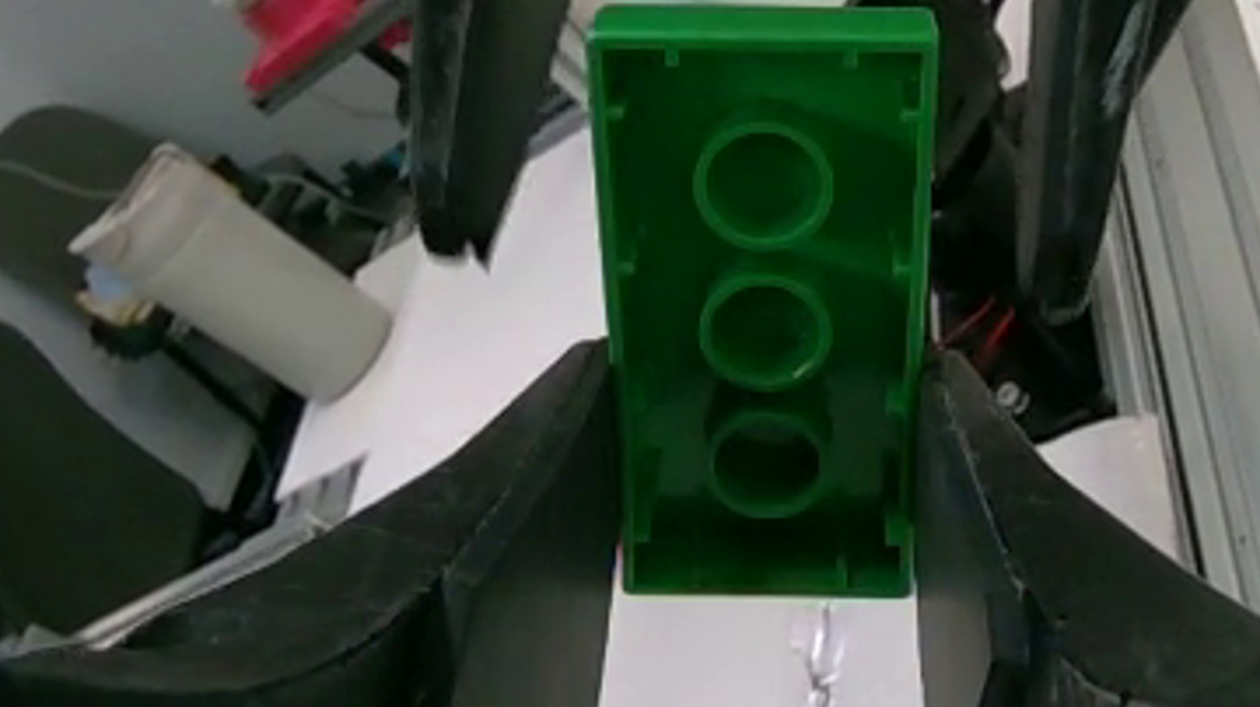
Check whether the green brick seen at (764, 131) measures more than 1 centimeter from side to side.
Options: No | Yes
Yes

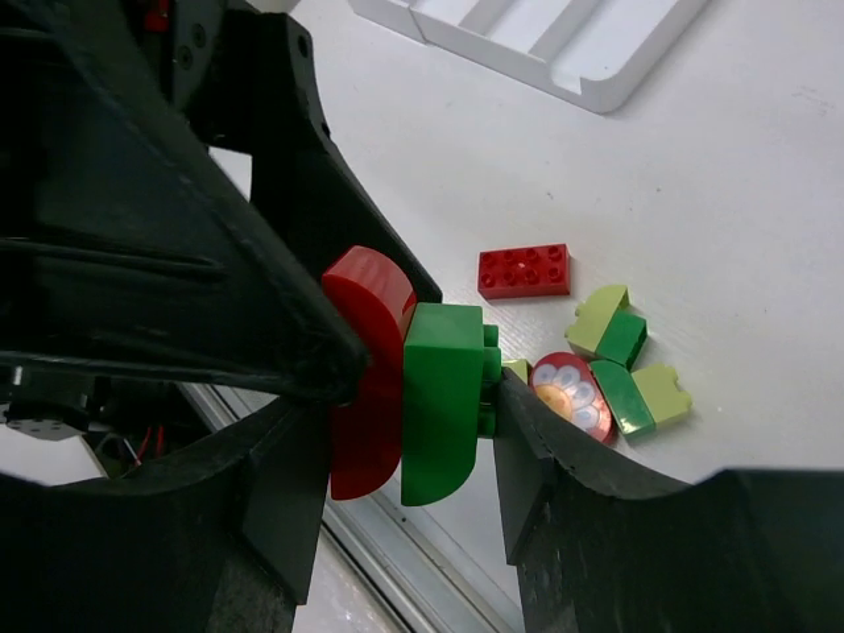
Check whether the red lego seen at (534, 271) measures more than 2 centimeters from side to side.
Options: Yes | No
Yes

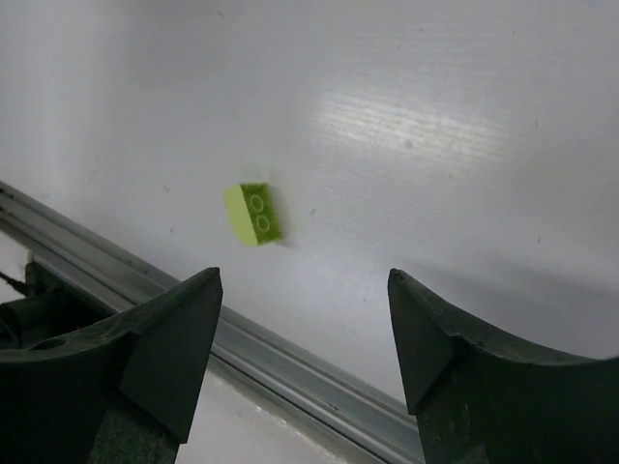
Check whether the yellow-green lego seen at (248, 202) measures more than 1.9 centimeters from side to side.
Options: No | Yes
Yes

